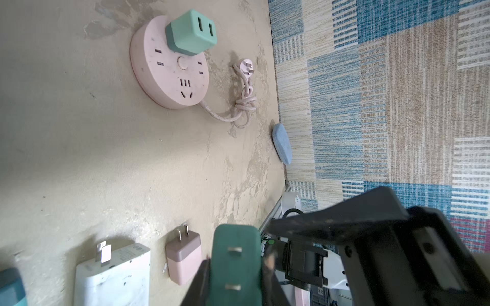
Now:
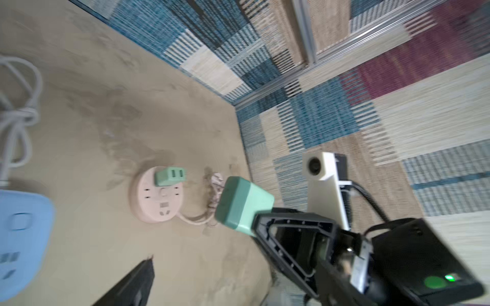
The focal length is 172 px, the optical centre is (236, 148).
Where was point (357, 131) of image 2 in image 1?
[452, 14]
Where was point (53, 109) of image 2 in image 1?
out of view
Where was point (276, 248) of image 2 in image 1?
moved
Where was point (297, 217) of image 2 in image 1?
moved
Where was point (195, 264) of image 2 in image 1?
[221, 165]
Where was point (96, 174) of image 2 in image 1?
[63, 1]
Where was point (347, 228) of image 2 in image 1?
moved
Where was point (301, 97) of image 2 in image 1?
out of view
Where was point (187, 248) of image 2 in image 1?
[213, 147]
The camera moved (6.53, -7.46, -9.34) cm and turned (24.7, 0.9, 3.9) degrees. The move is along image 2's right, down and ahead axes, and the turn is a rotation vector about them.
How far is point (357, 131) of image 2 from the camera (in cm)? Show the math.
Match in image 1: (452, 14)
Lens distortion: small, but non-square pixels can throw off triangulation
Depth by eye ≈ 59.4 cm
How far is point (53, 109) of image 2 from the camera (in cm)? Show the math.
Match in image 1: out of view, so can't triangulate
Depth by eye ≈ 24.2 cm
